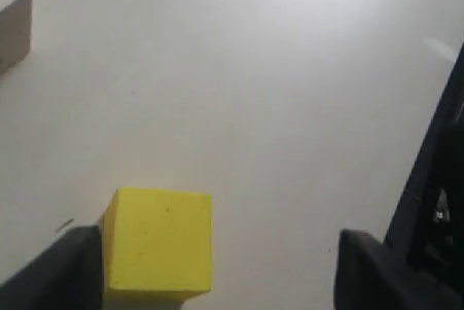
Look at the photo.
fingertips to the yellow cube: 18.7cm
